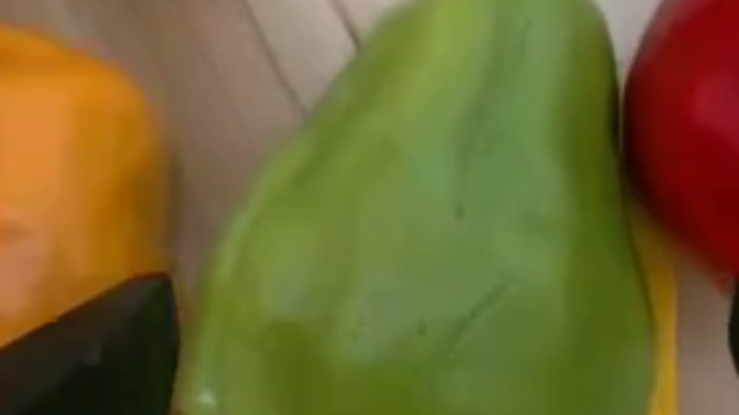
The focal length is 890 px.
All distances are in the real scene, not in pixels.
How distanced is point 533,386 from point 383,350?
0.064 ft

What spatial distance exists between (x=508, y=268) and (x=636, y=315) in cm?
2.4

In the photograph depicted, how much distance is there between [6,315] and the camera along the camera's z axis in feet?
0.40

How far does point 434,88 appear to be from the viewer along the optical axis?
12.8 cm

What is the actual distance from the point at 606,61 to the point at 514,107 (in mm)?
23

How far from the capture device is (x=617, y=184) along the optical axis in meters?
0.14

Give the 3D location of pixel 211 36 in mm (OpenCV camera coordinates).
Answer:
(-32, -35, 180)

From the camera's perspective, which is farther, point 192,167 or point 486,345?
point 192,167

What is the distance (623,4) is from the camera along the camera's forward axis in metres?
0.17

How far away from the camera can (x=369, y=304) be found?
0.381ft

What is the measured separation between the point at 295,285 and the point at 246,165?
0.06m

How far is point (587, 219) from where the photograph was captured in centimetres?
12.5

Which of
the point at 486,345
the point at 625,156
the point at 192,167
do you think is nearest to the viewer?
the point at 486,345

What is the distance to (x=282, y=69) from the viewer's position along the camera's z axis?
0.584 feet

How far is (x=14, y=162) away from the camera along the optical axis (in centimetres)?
12.7

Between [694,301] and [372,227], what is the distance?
0.08 meters

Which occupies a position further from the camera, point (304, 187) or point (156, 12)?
point (156, 12)

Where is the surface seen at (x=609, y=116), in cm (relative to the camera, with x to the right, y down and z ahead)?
(3.8, -1.5, 13.9)

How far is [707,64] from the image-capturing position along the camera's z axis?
4.70 inches

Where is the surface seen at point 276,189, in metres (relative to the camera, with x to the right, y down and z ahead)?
(-0.014, -0.003, 0.131)

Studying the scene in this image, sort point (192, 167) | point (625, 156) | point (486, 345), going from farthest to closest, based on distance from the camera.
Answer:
point (192, 167), point (625, 156), point (486, 345)

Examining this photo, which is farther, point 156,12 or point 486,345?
point 156,12

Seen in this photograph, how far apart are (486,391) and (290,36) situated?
0.09 metres
